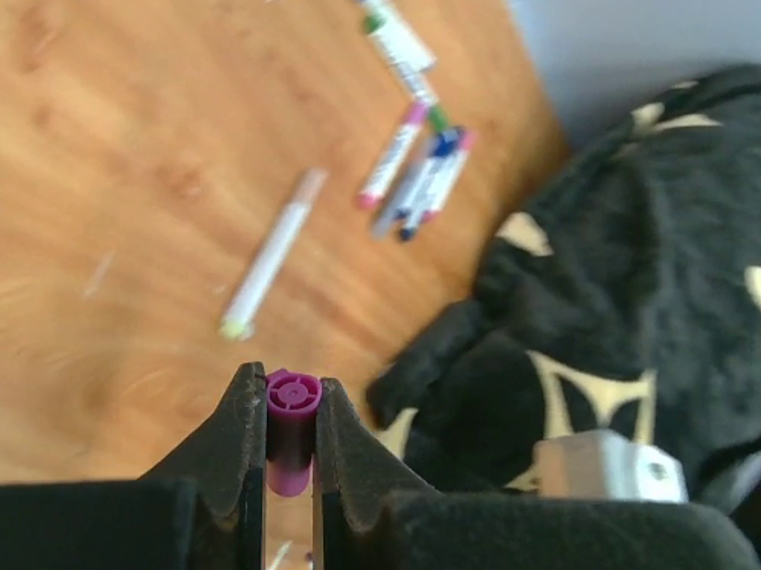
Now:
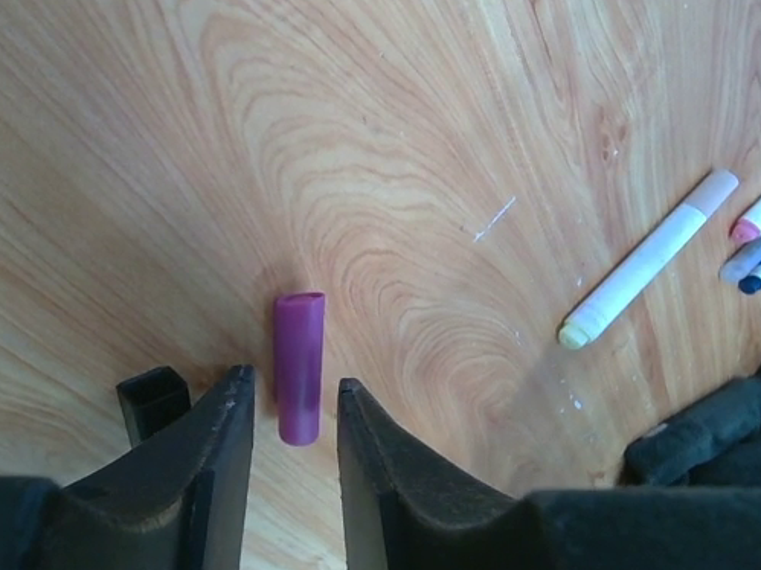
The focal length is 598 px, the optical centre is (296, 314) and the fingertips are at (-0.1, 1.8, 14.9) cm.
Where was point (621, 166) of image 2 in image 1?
[208, 197]
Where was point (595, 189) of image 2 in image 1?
[190, 222]
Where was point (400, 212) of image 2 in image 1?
out of view
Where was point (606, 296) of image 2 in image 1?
[249, 289]
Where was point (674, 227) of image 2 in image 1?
[288, 220]
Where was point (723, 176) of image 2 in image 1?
[311, 172]
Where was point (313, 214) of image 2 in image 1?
out of view
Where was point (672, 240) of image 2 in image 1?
[289, 229]
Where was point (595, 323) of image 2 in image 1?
[248, 311]
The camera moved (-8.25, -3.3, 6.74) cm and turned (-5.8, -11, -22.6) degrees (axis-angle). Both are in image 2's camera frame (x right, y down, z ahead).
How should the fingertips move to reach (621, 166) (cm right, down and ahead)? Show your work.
In image 1: (208, 197)
Lens distortion: small
Without the rotation = (208, 197) rotated by (5.8, 11, 22.6) degrees = (385, 131)
Parallax in x = 385 - 621 = -236 px
Pixels from centre = 385 - 296 = 89 px
Depth = (focal length * move right - pixels from centre * move ahead) / parallax = (598 * (-8.25) - 89 * 6.74) / (-236) = (-4933.5 - 599.86) / (-236) = -5533.36 / (-236) = 23.4 cm
Right of the camera: about 12.9 cm
Down from the camera: about -5.9 cm
Offset = (right, down, depth) - fingertips = (12.9, -5.9, 23.4) - (-0.1, 1.8, 14.9) = (13.0, -7.7, 8.5) cm
If I closed now, would that point be between the fingertips? no
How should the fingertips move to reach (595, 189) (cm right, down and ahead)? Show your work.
In image 1: (190, 222)
Lens distortion: small
Without the rotation = (190, 222) rotated by (5.8, 11, 22.6) degrees = (358, 149)
Parallax in x = 358 - 595 = -237 px
Pixels from centre = 358 - 296 = 62 px
Depth = (focal length * move right - pixels from centre * move ahead) / parallax = (598 * (-8.25) - 62 * 6.74) / (-237) = (-4933.5 - 417.88) / (-237) = -5351.38 / (-237) = 22.6 cm
Right of the camera = (x - centre x) * depth / focal length = (595 - 296) * 22.6 / 598 = 11.3 cm
Down from the camera = (y - centre y) * depth / focal length = (189 - 314) * 22.6 / 598 = -4.7 cm
Offset = (right, down, depth) - fingertips = (11.3, -4.7, 22.6) - (-0.1, 1.8, 14.9) = (11.4, -6.5, 7.7) cm
If I closed now, would that point be between the fingertips? no
